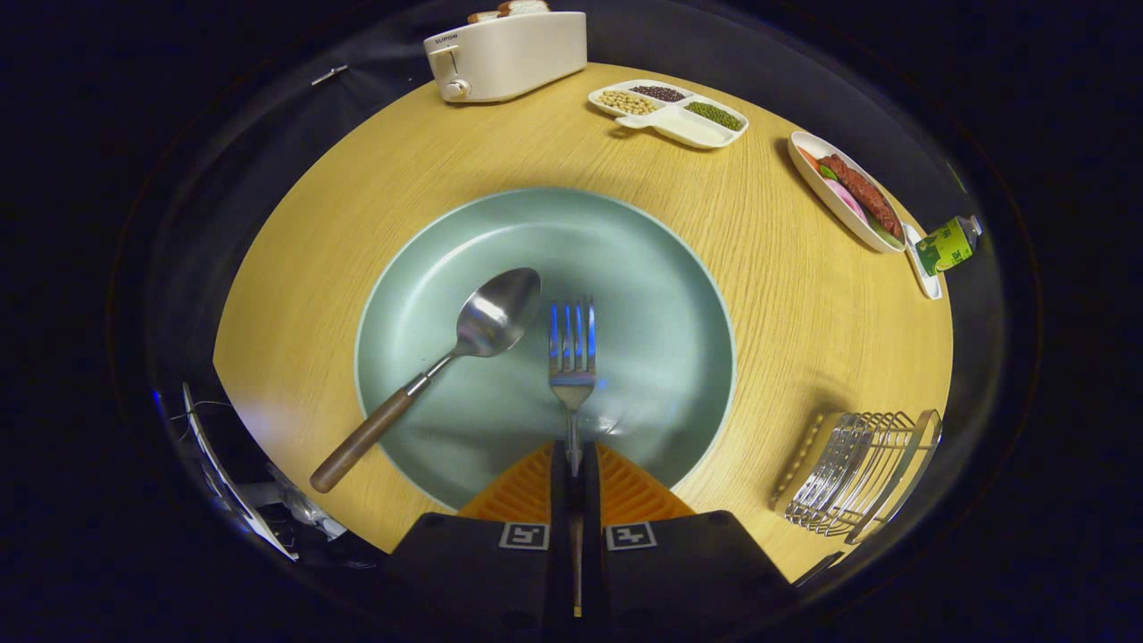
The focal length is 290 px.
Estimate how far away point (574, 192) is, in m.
0.15
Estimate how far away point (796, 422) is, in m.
0.15
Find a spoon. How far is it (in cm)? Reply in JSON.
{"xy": [497, 313], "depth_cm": 15.5}
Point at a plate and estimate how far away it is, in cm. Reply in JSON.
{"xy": [601, 248], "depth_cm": 16.6}
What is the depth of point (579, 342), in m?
0.15
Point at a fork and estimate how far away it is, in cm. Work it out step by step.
Pixel: (573, 336)
Edges: (550, 386), (594, 386)
Apparent span = 594 - 550 = 44 px
True span: about 2.3 cm
Distance = focal length * true span / apparent span = 290 * 2.3 / 44 = 15.2 cm
